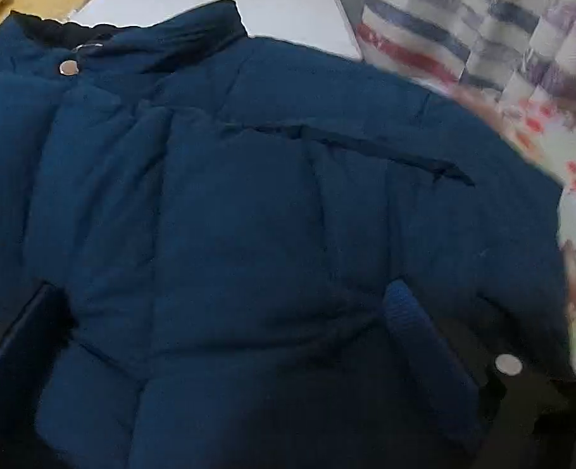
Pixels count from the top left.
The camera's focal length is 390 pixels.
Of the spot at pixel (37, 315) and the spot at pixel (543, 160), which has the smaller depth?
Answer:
the spot at pixel (37, 315)
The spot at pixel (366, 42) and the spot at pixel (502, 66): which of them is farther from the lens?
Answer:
the spot at pixel (366, 42)
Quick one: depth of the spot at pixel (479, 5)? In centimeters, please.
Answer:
roughly 48 cm
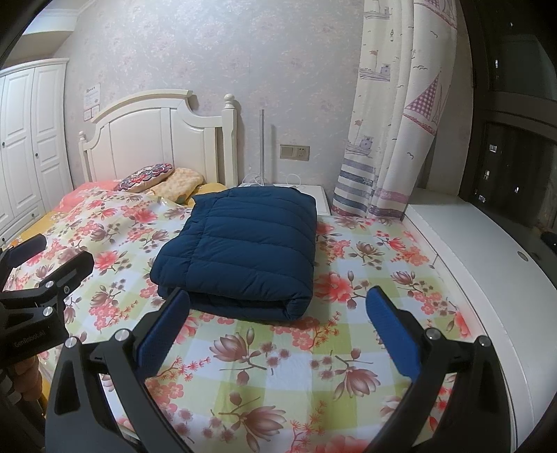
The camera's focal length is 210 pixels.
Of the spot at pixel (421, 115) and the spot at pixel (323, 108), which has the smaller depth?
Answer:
the spot at pixel (421, 115)
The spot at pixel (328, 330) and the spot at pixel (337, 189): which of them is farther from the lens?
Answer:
the spot at pixel (337, 189)
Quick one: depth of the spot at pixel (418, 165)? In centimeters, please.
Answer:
roughly 49 cm
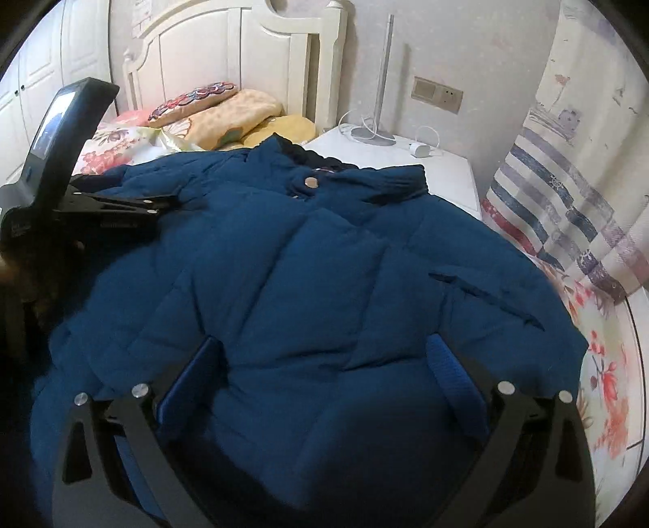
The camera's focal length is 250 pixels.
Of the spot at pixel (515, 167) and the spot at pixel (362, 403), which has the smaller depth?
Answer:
the spot at pixel (362, 403)
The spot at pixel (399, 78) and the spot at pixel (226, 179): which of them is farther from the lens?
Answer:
the spot at pixel (399, 78)
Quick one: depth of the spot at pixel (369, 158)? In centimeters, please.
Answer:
roughly 64 cm
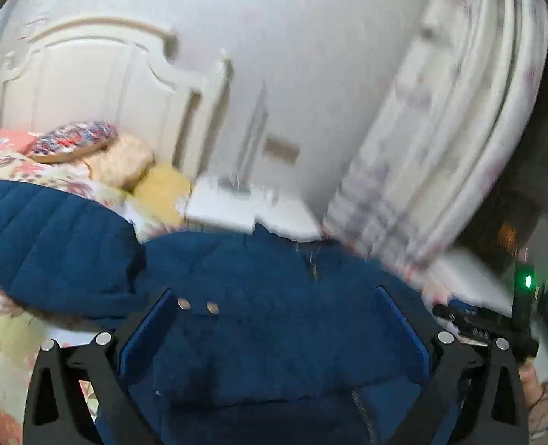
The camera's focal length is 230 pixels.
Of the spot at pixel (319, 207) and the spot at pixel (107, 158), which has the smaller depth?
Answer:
the spot at pixel (107, 158)
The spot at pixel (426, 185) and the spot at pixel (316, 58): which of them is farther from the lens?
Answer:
the spot at pixel (316, 58)
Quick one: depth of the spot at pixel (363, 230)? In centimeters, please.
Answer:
roughly 94 cm
